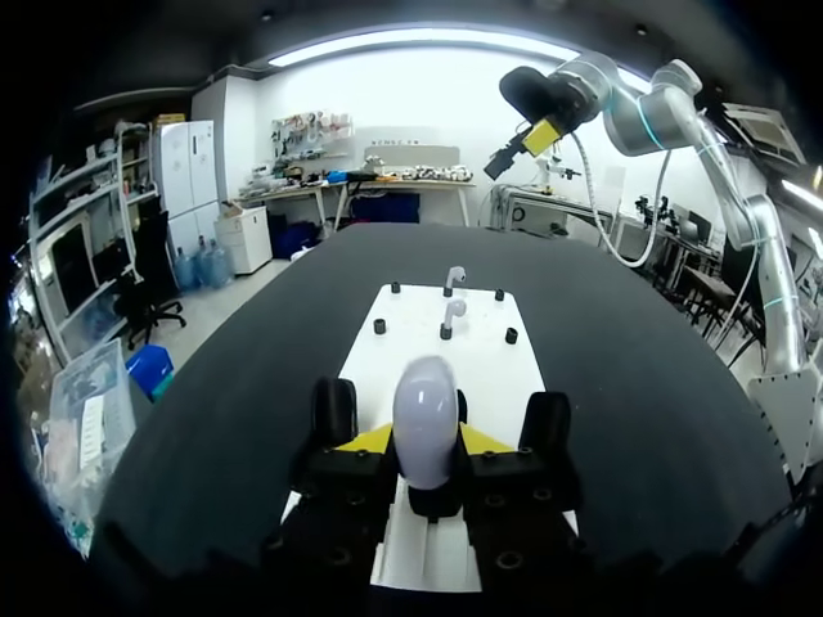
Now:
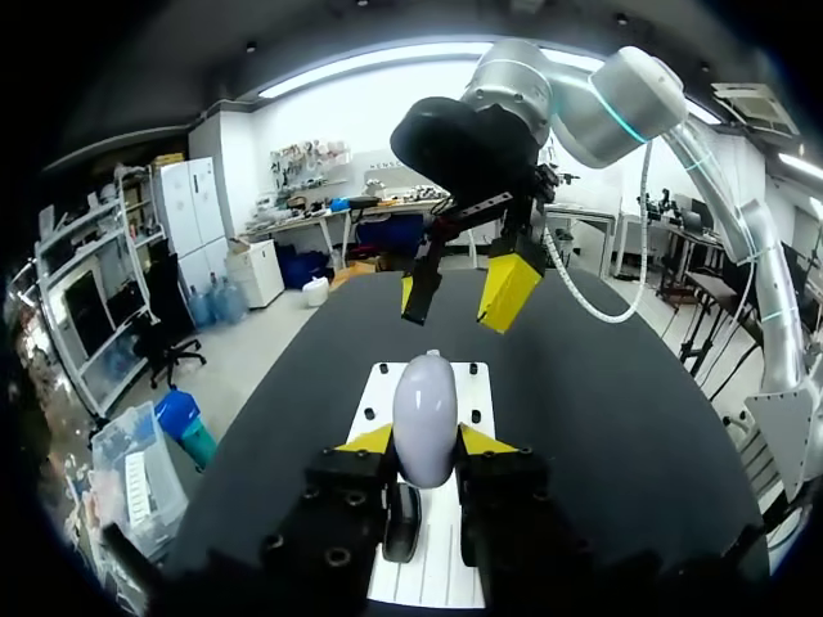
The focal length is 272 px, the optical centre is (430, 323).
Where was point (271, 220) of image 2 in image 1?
[266, 187]
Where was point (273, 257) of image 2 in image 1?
[264, 224]
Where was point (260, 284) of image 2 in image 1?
[248, 250]
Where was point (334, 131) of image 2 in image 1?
[340, 104]
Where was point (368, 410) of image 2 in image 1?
[377, 323]
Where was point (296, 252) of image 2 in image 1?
[287, 222]
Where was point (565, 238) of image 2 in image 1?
[559, 233]
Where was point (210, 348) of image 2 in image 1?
[191, 311]
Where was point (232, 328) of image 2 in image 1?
[215, 293]
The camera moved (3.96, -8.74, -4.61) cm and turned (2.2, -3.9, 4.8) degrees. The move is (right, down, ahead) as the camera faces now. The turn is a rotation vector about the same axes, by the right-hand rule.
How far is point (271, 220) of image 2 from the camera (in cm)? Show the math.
Same point in image 1: (266, 187)
Lens distortion: too large to triangulate
Depth ≈ 266.4 cm
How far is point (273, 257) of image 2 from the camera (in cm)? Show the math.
Same point in image 1: (264, 224)
Lens distortion: too large to triangulate
Depth ≈ 246.9 cm
